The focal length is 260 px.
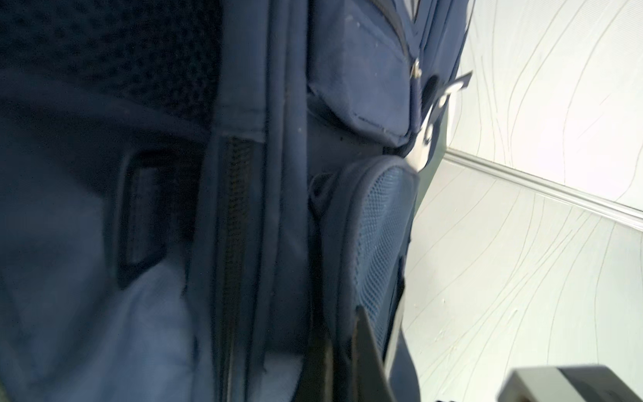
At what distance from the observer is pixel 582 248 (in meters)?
0.618

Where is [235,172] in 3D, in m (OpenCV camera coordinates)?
(-0.023, -0.007, 0.072)

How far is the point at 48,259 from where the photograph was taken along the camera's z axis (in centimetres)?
6.8

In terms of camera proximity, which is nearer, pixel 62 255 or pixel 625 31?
pixel 62 255

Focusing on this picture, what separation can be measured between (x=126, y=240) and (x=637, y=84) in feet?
2.095

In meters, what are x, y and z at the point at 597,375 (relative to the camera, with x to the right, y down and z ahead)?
(0.118, 0.069, 0.108)

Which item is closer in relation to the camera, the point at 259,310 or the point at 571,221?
the point at 259,310

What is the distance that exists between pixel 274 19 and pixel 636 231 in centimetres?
94.0

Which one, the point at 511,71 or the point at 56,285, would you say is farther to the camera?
the point at 511,71

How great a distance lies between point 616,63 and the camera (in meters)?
0.353

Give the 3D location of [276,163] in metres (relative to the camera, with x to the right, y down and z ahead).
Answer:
(-0.012, -0.010, 0.070)

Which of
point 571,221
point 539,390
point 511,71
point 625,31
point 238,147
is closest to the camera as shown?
point 238,147

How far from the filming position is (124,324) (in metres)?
0.085

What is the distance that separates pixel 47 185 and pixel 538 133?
0.744 m

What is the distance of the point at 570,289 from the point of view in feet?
1.991

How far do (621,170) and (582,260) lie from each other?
0.224 meters

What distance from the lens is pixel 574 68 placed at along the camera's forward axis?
1.283ft

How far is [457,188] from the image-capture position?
0.777m

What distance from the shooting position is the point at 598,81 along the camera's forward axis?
15.29 inches

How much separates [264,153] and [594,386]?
15.6 centimetres

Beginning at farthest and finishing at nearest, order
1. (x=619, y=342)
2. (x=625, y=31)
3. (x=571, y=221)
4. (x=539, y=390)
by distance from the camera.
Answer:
1. (x=571, y=221)
2. (x=619, y=342)
3. (x=625, y=31)
4. (x=539, y=390)

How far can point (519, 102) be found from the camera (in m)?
0.499

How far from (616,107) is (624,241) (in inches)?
14.91
